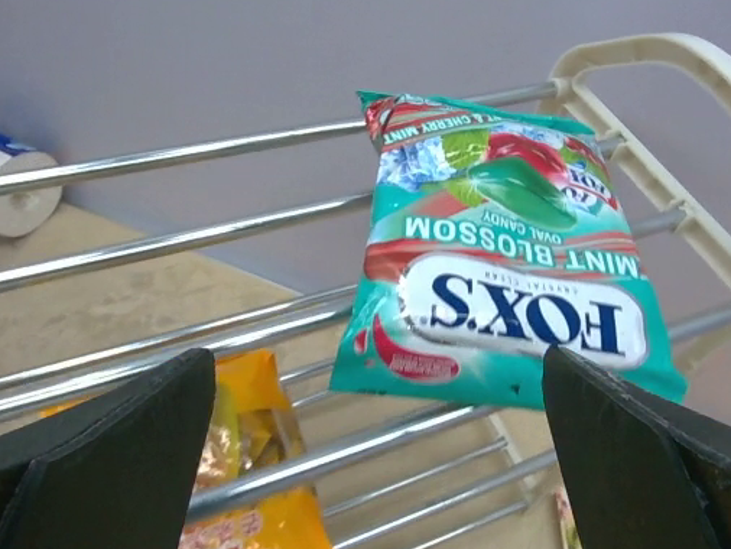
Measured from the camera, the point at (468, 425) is 58.2 cm away.
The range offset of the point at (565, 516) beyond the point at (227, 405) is 23.1 cm.
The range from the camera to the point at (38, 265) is 23.6 cm.
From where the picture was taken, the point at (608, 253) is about 22.8 cm away.
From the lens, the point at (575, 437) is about 12.1 cm away.
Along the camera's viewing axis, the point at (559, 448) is 13.2 cm out.
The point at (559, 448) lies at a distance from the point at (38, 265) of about 21.3 cm.
